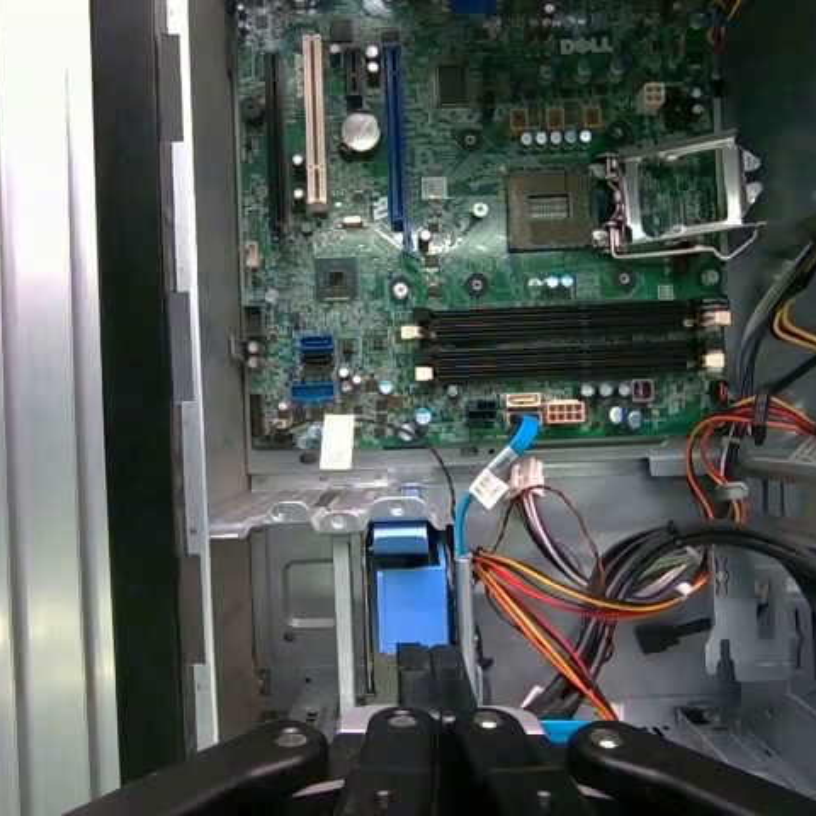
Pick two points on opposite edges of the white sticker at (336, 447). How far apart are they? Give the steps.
True size: about 2.4 cm
Edges: (335, 469), (340, 415)
Apparent size = sqrt((340 - 335)^2 + (469 - 415)^2) = 54 px
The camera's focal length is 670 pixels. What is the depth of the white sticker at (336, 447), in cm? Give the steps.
Depth = focal length * true size / apparent size = 670 * 2.4 / 54 = 29.8 cm
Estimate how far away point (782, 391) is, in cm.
34.7
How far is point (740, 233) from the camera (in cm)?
32.1
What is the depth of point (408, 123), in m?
0.344
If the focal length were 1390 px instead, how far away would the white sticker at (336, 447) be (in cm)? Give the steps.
Depth = focal length * true size / apparent size = 1390 * 2.4 / 54 = 61.8 cm
